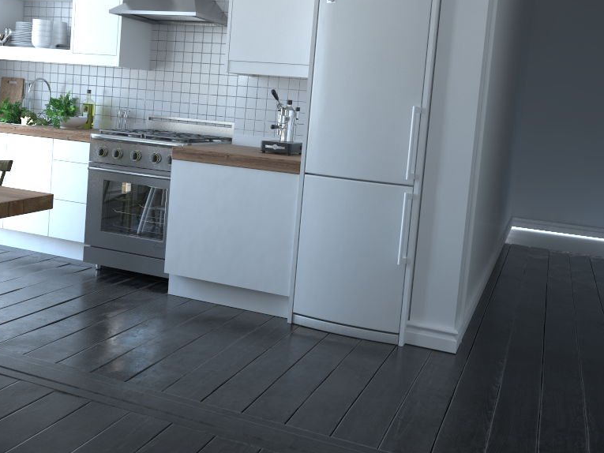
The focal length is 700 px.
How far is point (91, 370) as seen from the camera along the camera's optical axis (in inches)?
115

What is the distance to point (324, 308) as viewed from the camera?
370 cm

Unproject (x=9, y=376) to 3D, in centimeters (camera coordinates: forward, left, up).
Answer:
(279, 117, -59)

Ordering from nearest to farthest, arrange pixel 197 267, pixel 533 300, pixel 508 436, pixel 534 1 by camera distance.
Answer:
1. pixel 508 436
2. pixel 197 267
3. pixel 533 300
4. pixel 534 1

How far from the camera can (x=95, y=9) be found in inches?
177

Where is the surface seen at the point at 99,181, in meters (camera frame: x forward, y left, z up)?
(4.33, 1.28, 0.28)

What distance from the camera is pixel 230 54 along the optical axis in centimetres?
406

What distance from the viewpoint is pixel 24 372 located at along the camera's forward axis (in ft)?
9.26

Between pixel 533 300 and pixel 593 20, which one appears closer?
pixel 533 300

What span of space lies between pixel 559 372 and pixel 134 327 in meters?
2.07

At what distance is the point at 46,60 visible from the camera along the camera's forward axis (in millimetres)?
4684

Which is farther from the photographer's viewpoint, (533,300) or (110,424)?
(533,300)

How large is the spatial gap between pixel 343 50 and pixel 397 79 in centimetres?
32

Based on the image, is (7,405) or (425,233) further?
(425,233)

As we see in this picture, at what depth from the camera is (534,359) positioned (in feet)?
11.9

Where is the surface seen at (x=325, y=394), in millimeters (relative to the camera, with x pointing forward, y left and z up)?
(2924, -94, -683)

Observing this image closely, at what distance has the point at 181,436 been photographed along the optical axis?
245 cm

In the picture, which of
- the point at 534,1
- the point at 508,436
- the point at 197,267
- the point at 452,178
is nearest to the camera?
the point at 508,436

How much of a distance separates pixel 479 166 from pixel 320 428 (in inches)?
65.5

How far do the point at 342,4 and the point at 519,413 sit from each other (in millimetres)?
2058

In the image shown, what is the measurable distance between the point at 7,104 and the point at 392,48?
2894mm

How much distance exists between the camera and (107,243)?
436 centimetres

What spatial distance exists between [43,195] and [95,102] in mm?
2422
